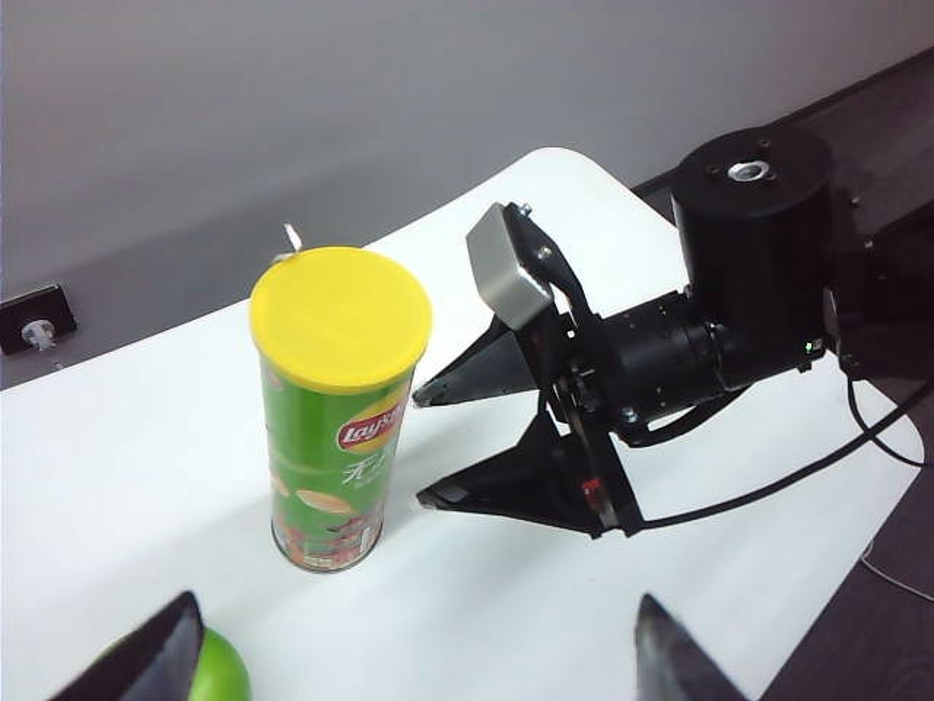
How much do the fingers need to go left or right to get in line with the yellow lid?
A) left by 4.6 centimetres
B) right by 4.6 centimetres
=> A
what depth is the yellow lid at
A) 42.3 centimetres
B) 70.2 centimetres
C) 25.5 centimetres
D) 116.4 centimetres
=> C
